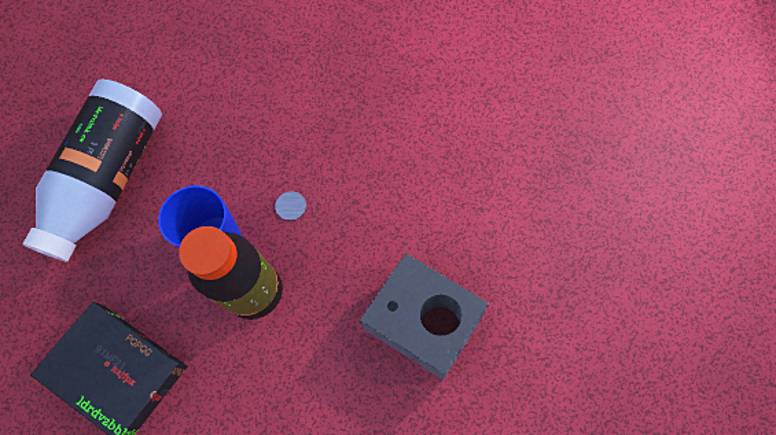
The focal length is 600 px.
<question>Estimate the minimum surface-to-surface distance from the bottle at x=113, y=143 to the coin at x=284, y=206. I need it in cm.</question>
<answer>11.0 cm</answer>
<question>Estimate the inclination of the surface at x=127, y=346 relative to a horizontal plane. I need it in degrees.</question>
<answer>0 degrees</answer>
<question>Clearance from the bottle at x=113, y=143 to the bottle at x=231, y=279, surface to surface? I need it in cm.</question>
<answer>9.8 cm</answer>
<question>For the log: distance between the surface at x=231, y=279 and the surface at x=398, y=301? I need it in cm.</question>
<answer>10.9 cm</answer>
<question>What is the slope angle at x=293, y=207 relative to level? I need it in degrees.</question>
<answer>0 degrees</answer>
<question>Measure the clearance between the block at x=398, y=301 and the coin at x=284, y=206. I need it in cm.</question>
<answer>9.3 cm</answer>
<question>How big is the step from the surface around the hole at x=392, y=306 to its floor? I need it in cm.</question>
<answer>0.6 cm</answer>
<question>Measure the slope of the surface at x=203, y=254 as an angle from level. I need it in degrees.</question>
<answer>0 degrees</answer>
